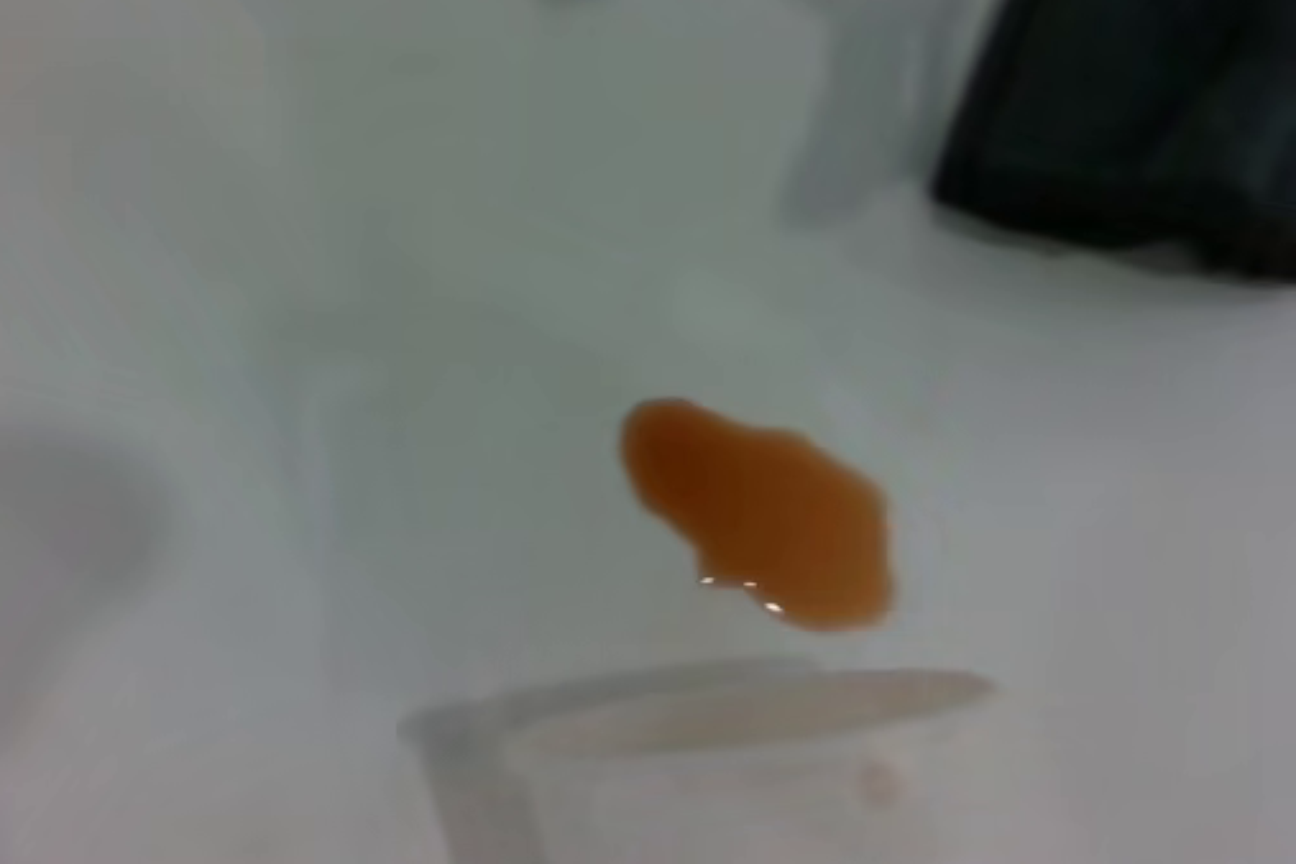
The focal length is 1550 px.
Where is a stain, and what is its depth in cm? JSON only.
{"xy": [760, 512], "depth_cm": 28.1}
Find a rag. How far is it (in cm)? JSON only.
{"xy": [1156, 70], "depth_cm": 30.1}
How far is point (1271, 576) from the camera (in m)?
0.30
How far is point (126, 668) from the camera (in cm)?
25.0
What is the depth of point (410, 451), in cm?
27.0
